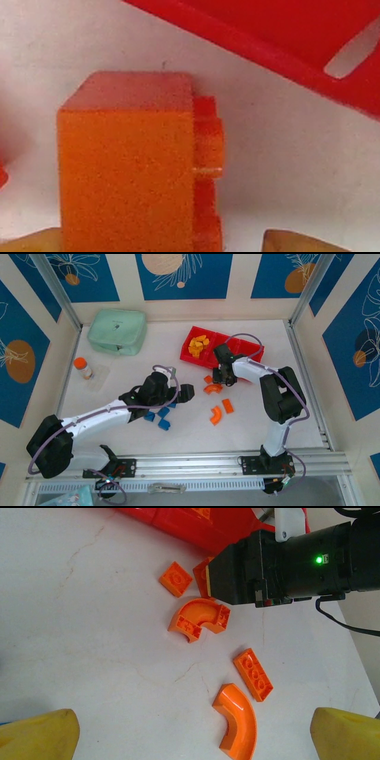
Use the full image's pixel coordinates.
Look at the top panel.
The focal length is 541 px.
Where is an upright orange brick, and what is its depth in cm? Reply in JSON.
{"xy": [126, 214], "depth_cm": 7.6}
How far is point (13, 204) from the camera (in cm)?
11.2
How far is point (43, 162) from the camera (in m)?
0.110
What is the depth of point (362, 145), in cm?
10.5
